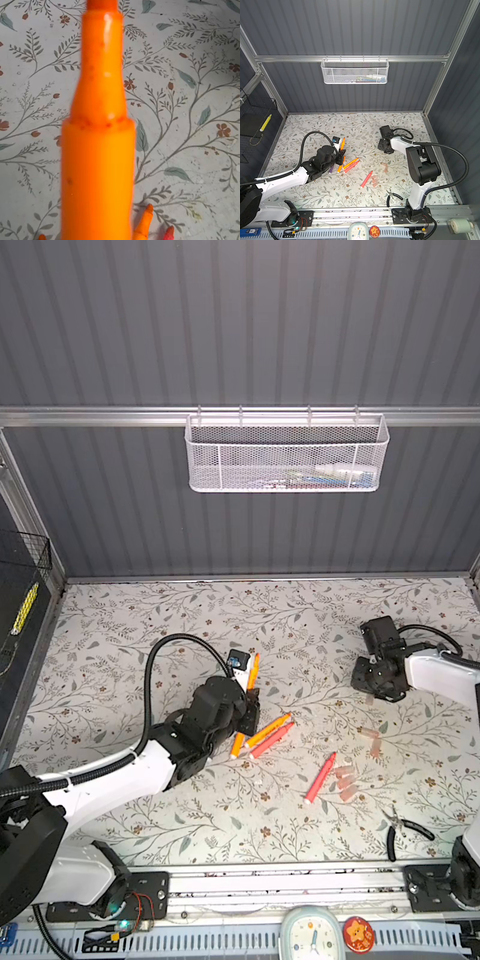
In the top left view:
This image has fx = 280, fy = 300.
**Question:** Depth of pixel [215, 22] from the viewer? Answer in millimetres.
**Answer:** The depth is 384 mm.

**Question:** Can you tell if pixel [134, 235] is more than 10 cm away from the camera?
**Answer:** Yes.

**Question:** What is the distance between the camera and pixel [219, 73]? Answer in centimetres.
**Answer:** 34.0 cm from the camera.

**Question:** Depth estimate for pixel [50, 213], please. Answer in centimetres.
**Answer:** Estimated at 22.7 cm.

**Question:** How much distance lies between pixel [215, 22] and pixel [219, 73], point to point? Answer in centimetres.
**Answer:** Around 8.5 cm, point to point.

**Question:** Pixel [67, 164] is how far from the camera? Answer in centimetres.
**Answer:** Close to 5.4 cm.

